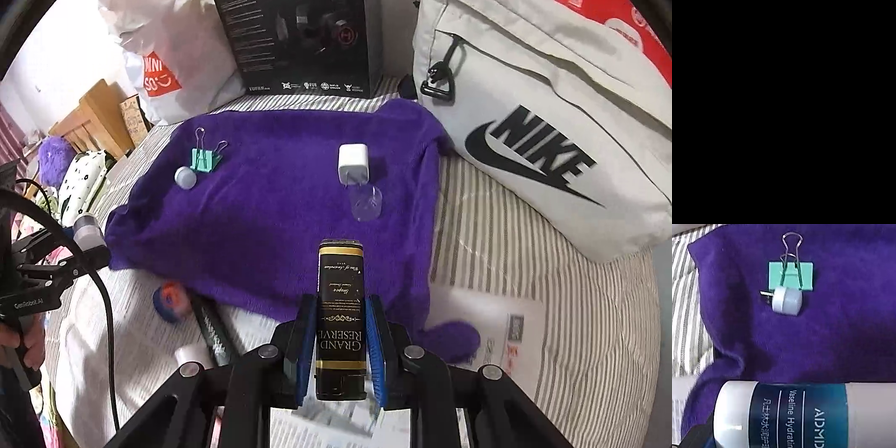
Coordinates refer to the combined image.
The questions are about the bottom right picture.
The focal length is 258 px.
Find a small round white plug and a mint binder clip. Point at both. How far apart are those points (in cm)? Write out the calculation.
Small round white plug: at (787, 302), depth ≈ 21.3 cm
Mint binder clip: at (790, 274), depth ≈ 23.6 cm
Difference across the image ≈ 2.9 cm
Depth difference = 23.6 − 21.3 = 2.3 cm
Straight-line distance = √(difference across the image² + depth difference²) = √(2.9² + 2.3²) = 3.7 cm
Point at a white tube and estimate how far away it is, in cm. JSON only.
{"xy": [816, 425], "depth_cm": 8.9}
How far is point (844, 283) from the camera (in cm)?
25.9
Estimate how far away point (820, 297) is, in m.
0.24
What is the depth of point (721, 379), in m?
0.15
